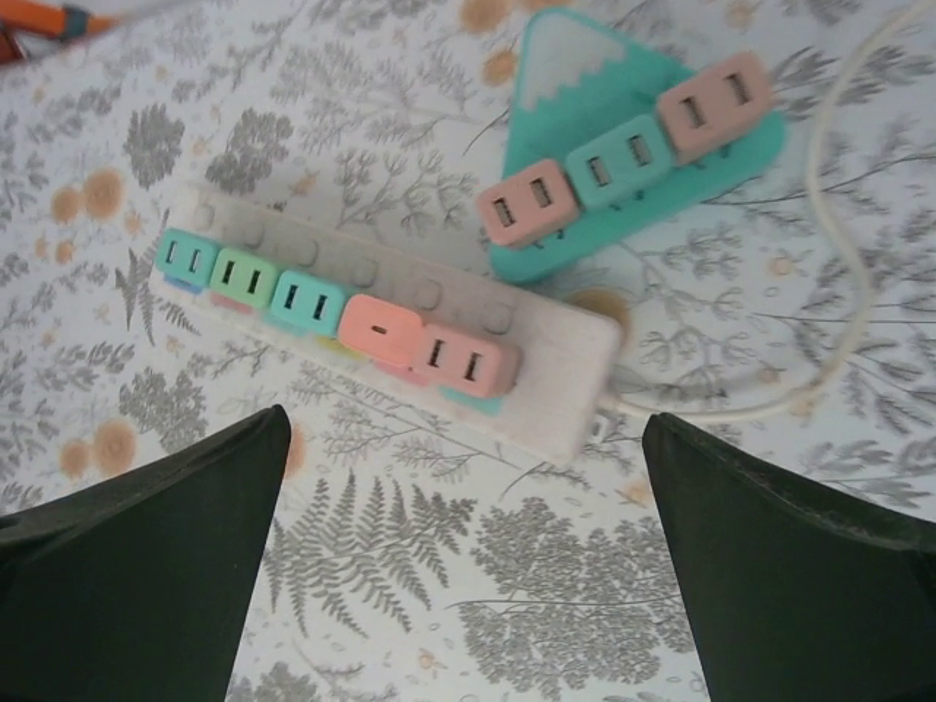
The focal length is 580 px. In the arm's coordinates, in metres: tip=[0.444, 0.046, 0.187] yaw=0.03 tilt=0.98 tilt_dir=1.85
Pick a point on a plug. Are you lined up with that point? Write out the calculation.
Plug: pixel (528, 205)
Going straight down, the gripper lands at: (570, 407)
Offset right in the picture: about -0.007 m
Offset up in the picture: about 0.087 m
Picture right, in the arm's axes = (cos(yaw), sin(yaw)) = (cos(0.03), sin(0.03)) = (1.000, 0.030)
Picture up, in the arm's axes = (-sin(yaw), cos(yaw)) = (-0.030, 1.000)
Move = offset right * picture right + offset up * picture up = -0.007 * (1.000, 0.030) + 0.087 * (-0.030, 1.000) = (-0.010, 0.087) m
Target = tip + move = (0.444, 0.046) + (-0.010, 0.087) = (0.434, 0.133) m
Distance to move = sqrt((-0.010)^2 + 0.087^2) = 0.088 m
Lined up (within 0.02 m)? 0.088 >= 0.02, so no
